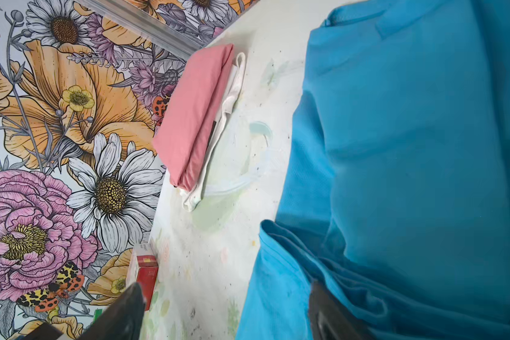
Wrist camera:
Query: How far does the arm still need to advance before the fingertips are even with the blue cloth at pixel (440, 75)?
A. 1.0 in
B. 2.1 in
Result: B.
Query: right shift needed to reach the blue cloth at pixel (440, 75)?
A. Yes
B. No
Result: A.
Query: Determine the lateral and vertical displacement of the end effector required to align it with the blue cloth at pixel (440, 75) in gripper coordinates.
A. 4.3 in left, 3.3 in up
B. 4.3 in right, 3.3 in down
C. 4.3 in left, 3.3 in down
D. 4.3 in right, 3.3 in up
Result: D.
